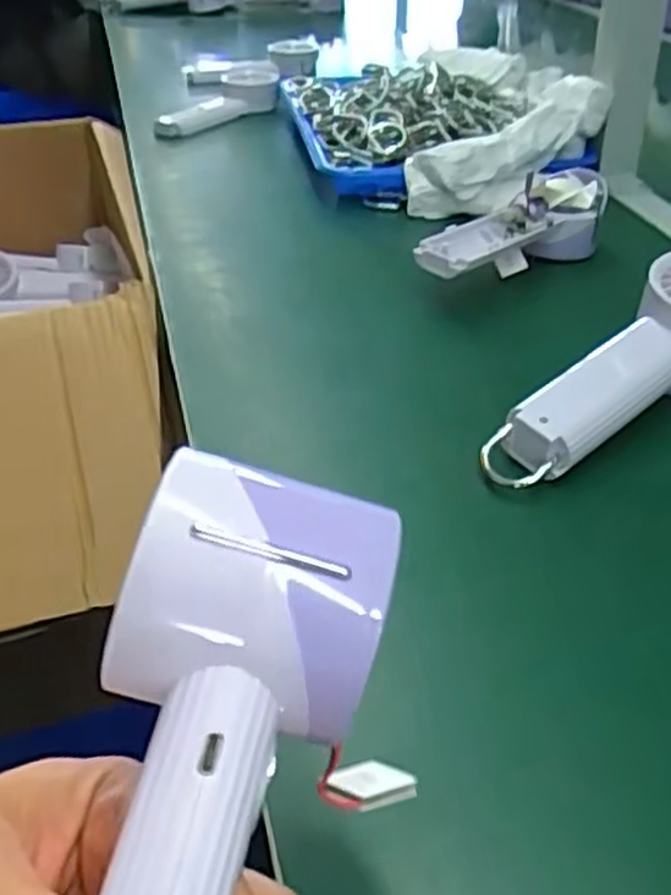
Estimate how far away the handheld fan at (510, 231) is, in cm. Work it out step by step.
Edge pixels: (413, 252), (606, 204)
Actual size: about 13.9 cm
Size in pixels = sqrt((606 - 413)^2 + (252 - 204)^2) = 199 px
Focal length: about 850 px
Depth = focal length * actual size / size in pixels = 850 * 13.9 / 199 = 59.4 cm
